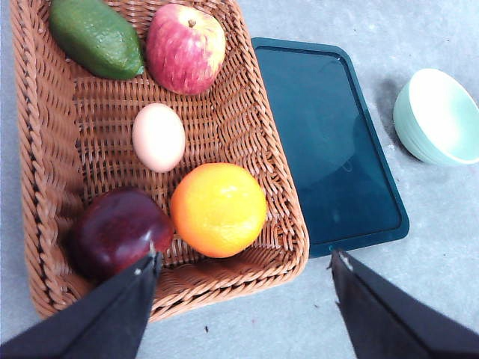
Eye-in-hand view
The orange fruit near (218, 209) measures 74 millimetres across.
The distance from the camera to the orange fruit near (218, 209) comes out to 253 millimetres.
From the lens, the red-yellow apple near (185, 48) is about 286 millimetres away.
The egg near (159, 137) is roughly 43 millimetres across.
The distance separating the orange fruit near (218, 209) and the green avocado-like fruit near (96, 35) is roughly 172 millimetres.
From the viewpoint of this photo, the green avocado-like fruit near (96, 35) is 276 millimetres away.
